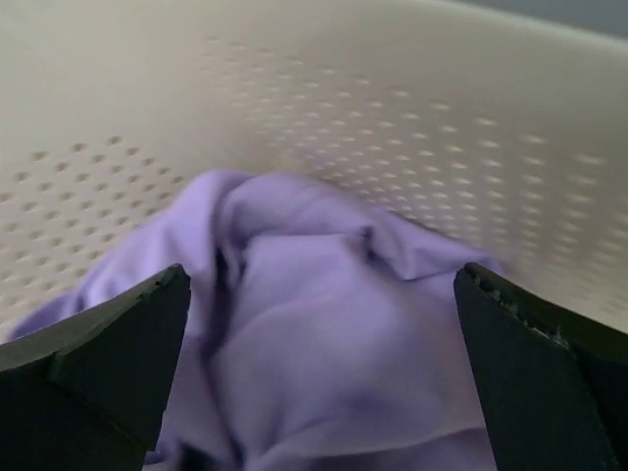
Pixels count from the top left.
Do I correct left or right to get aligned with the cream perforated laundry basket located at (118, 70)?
That's left.
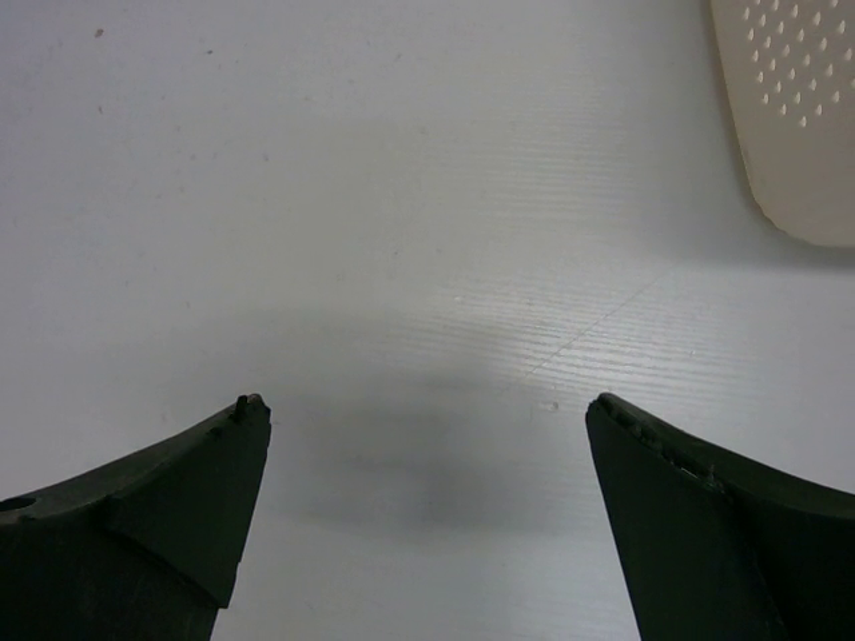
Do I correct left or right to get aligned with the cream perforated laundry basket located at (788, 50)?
That's right.
